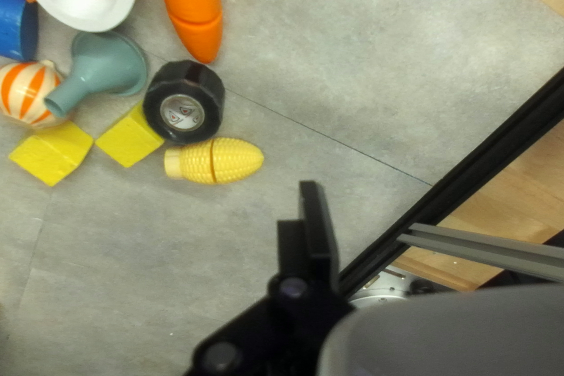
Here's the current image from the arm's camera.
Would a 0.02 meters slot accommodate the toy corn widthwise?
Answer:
No
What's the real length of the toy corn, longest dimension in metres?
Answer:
About 0.079 meters
